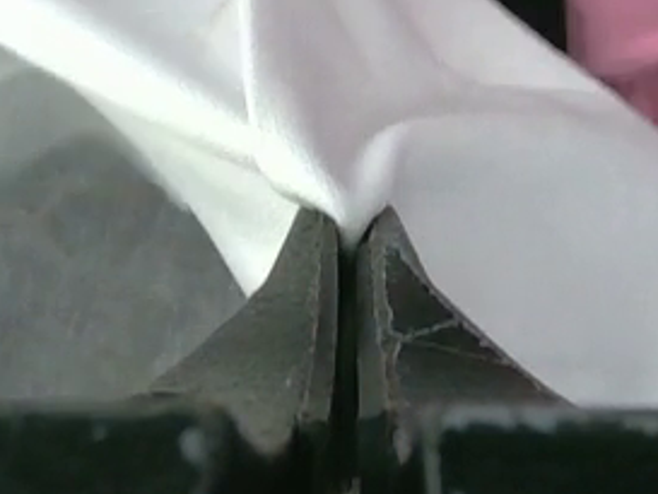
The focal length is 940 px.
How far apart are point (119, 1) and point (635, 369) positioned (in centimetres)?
12.1

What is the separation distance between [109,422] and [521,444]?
1.5cm

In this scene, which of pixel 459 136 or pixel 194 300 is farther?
pixel 194 300

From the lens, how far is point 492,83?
0.181 m

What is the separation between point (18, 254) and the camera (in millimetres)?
716

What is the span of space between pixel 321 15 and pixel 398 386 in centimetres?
10.0

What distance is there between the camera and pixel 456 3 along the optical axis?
18.1 cm

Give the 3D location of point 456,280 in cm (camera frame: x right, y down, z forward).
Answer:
(2.3, 0.6, 16.7)

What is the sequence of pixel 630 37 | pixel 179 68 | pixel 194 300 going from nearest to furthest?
1. pixel 179 68
2. pixel 630 37
3. pixel 194 300

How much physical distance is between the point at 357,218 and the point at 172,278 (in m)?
0.549

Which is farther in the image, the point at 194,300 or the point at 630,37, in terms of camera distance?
the point at 194,300

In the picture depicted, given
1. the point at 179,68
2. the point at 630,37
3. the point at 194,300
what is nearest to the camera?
the point at 179,68

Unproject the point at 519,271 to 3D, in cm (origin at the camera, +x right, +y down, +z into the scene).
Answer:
(3.5, 0.4, 17.4)

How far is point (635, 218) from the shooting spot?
7.25 inches

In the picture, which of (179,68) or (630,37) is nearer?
(179,68)

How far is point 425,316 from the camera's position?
0.099 m

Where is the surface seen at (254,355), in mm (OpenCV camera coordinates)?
(-7, 10, 90)

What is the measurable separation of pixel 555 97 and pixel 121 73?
84mm

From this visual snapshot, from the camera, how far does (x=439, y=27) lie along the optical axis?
18.0 cm

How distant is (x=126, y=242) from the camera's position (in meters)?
0.692

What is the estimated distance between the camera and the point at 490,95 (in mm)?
177

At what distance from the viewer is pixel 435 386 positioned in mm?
81
